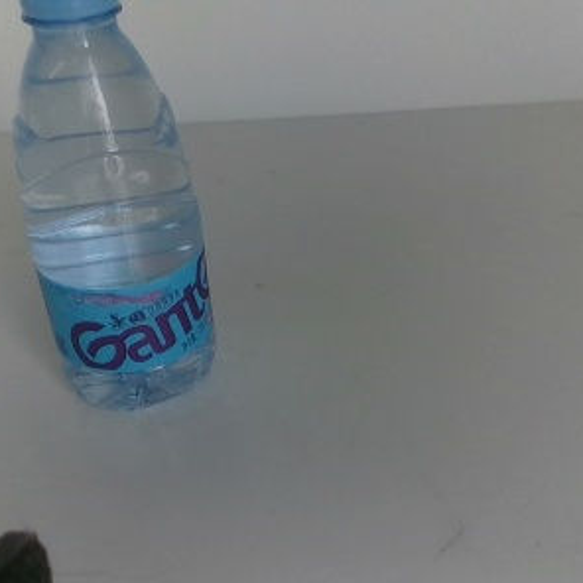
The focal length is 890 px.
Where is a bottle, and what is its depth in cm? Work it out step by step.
Location: (111, 213)
Endpoints: (23, 214), (192, 186)
Size in the image = sqrt((192 - 23)^2 + (214 - 186)^2) = 171 px
Real size: about 6.3 cm
Distance from the camera = focal length * real size / size in the image = 890 * 6.3 / 171 = 32.8 cm
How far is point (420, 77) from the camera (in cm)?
61.6
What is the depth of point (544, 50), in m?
0.60
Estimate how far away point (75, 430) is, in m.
0.36
